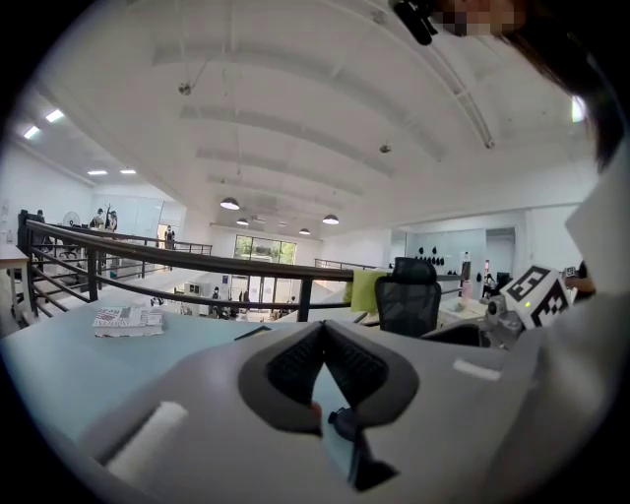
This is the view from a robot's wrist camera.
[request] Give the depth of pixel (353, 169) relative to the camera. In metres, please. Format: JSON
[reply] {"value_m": 3.79}
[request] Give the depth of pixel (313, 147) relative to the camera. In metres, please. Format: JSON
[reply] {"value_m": 3.14}
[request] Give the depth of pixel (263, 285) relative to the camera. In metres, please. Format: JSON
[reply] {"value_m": 6.33}
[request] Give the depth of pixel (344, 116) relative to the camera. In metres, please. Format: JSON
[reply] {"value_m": 2.21}
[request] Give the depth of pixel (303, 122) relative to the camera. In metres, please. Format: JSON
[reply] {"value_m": 2.47}
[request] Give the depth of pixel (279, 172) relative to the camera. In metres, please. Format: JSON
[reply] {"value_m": 4.05}
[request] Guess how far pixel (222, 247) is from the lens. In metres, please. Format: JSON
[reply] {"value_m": 5.49}
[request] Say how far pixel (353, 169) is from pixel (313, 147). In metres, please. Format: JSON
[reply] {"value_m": 1.30}
